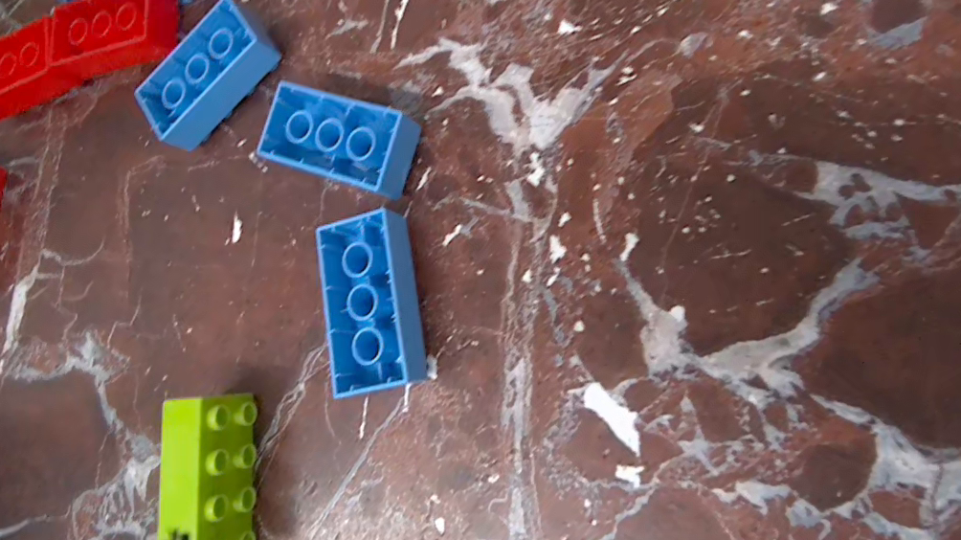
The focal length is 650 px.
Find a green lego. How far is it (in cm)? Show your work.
Location: (209, 452)
Opposite edges: (161, 487), (252, 489)
Size in the image = √((252 − 161)² + (489 − 487)²) = 91 px
Physical size ≈ 3.5 cm
Depth = focal length × physical size / size in the image = 650 × 3.5 / 91 = 25.0 cm
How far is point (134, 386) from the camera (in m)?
0.31
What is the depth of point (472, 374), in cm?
25.8
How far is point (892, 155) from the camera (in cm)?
22.4
